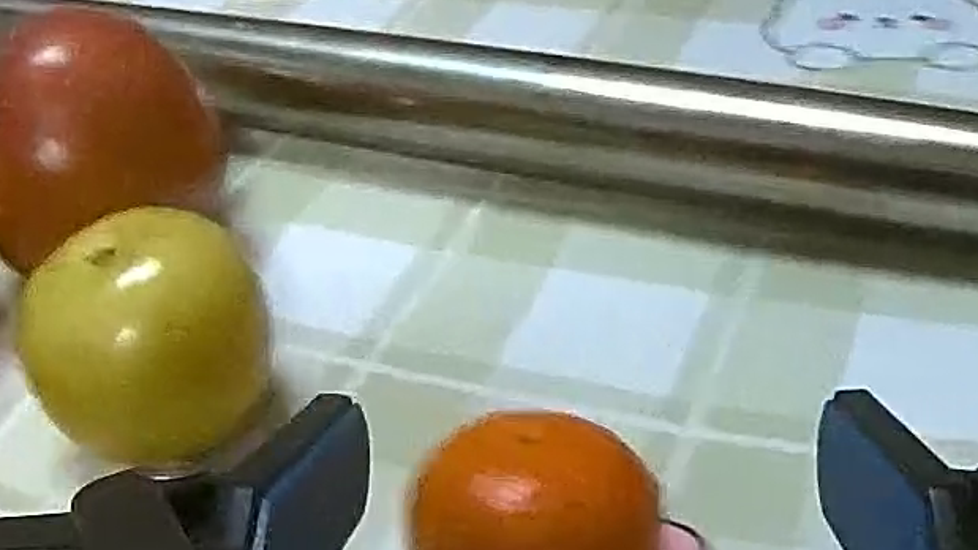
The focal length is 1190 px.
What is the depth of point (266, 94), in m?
0.295
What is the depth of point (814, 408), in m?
0.211
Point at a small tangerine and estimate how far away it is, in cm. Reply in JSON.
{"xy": [536, 528], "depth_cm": 15.7}
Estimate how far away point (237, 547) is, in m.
0.098
